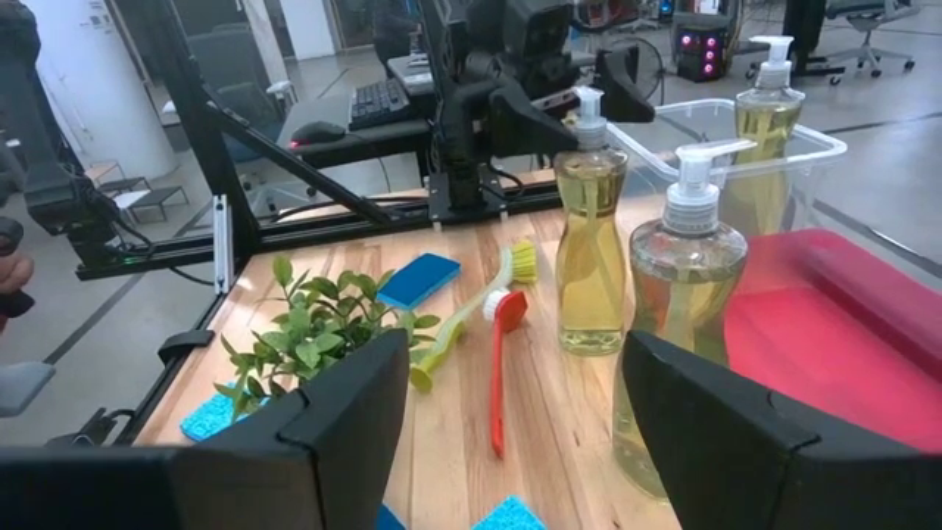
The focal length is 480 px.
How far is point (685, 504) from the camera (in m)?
0.08
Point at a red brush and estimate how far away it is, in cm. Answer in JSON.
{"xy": [505, 304], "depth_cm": 52.8}
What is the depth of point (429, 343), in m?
0.51
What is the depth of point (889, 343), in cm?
45.8
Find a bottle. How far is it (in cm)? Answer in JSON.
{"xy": [593, 167], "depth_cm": 37.6}
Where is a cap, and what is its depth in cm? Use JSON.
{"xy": [692, 220], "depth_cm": 25.6}
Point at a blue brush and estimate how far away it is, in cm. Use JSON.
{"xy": [423, 277], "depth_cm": 64.4}
